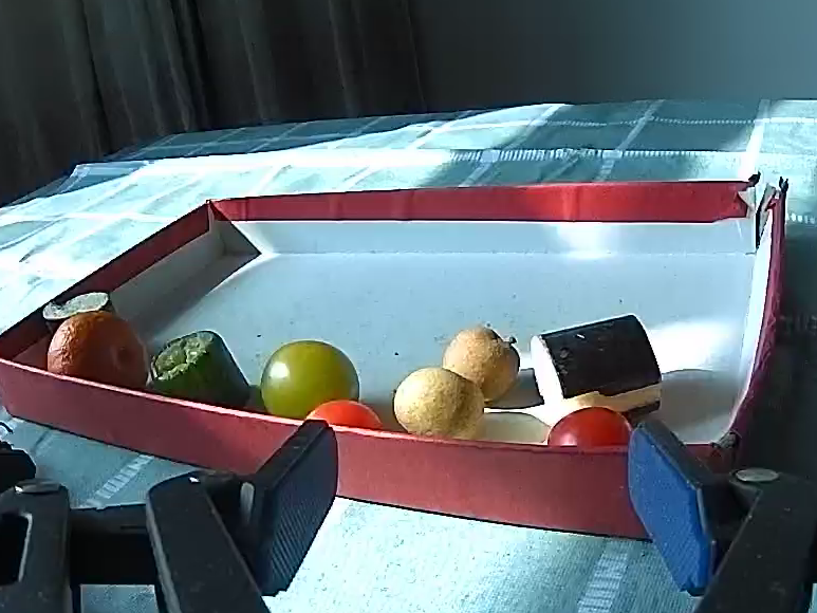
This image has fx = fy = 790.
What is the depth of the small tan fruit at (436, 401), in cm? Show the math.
Real size ≈ 2.9 cm
Opposite edges: (394, 397), (484, 407)
Size in pixels = √((484 − 394)² + (407 − 397)²) = 91 px
Distance = focal length × real size / size in pixels = 790 × 2.9 / 91 = 25.2 cm
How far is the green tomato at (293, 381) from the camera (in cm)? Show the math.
Real size ≈ 3.4 cm
Opposite edges: (261, 393), (350, 361)
Size in pixels = √((350 − 261)² + (393 − 361)²) = 95 px
Distance = focal length × real size / size in pixels = 790 × 3.4 / 95 = 28.3 cm
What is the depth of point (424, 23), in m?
1.457
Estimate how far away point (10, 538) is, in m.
0.076
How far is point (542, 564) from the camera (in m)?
0.205
